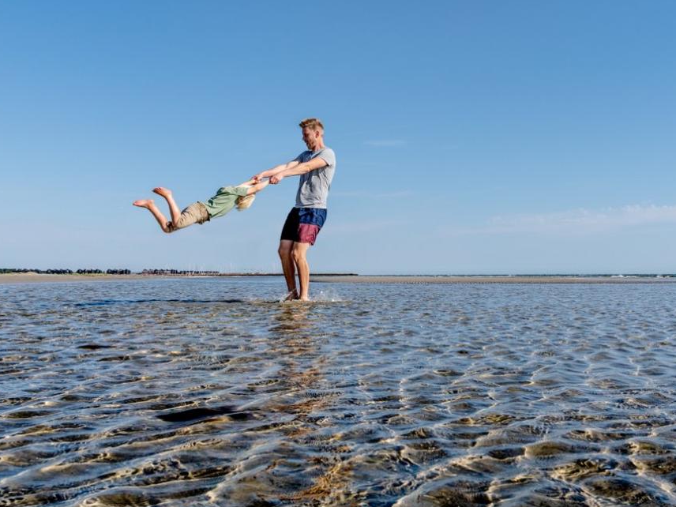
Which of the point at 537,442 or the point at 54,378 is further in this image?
the point at 54,378

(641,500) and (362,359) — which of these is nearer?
(641,500)

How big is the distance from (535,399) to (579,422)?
2.59 feet

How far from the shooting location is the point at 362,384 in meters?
5.57

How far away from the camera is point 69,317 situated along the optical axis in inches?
471

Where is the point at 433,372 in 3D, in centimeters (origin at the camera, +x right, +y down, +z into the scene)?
(91, 112, 622)

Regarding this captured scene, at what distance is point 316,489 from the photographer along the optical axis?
10.2 ft

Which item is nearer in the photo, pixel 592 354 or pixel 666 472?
pixel 666 472

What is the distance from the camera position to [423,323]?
11062 millimetres

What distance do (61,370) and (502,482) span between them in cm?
462

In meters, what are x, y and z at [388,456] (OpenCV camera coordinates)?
(0.27, 1.09, 3.56)

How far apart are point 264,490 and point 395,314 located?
9816mm

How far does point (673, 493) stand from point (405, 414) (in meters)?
1.94

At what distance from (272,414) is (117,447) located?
1.05 meters

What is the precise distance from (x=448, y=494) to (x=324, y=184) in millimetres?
11835

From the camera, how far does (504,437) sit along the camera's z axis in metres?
3.93

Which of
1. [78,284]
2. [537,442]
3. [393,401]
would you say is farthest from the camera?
[78,284]

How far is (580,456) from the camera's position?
3481 millimetres

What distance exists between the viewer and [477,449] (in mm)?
3676

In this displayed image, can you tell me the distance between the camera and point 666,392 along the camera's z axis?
5.12m

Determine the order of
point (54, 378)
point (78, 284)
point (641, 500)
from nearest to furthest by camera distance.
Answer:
1. point (641, 500)
2. point (54, 378)
3. point (78, 284)

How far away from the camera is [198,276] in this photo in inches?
2667

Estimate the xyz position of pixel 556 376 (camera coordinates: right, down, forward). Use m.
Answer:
(2.01, 1.13, 5.95)
